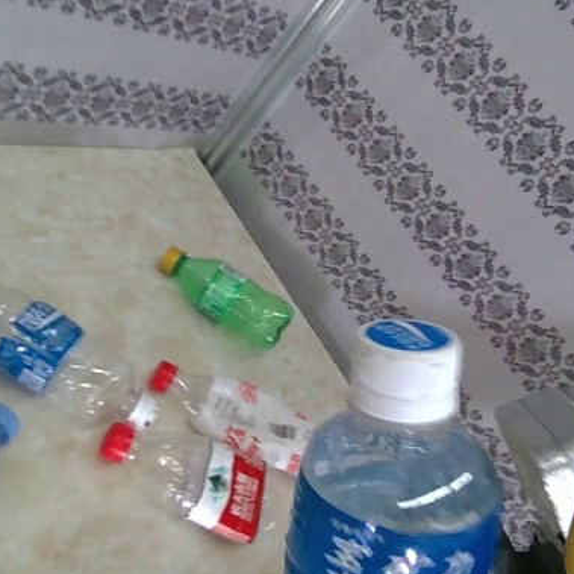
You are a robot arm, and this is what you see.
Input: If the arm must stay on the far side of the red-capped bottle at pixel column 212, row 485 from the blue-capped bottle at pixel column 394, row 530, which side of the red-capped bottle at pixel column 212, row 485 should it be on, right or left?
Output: left
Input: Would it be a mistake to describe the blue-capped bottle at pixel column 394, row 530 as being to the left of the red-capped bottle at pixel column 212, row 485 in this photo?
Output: yes
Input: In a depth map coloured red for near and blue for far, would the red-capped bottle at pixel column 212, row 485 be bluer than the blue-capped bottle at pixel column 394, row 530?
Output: yes
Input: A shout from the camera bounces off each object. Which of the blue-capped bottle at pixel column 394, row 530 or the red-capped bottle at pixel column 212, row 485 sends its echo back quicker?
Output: the blue-capped bottle
